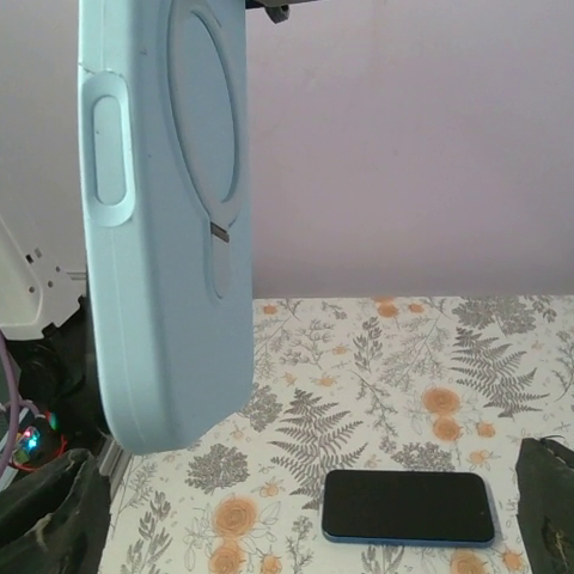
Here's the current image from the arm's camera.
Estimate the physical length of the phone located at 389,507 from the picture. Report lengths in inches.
Approximately 5.8 inches.
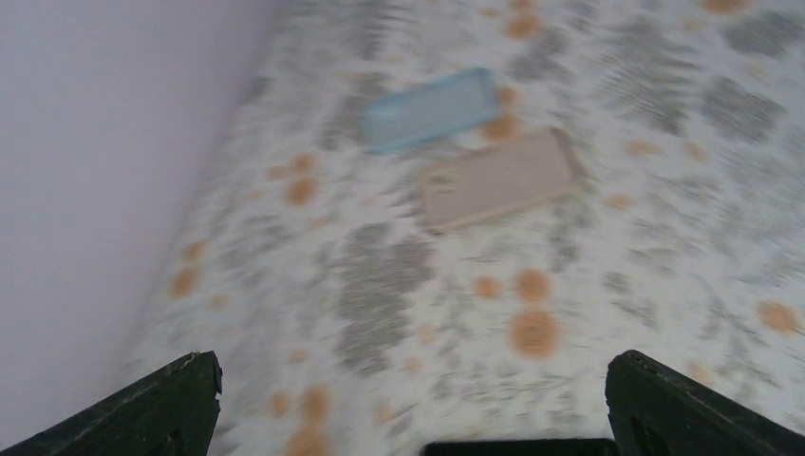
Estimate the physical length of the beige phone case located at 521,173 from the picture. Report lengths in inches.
Approximately 6.0 inches.
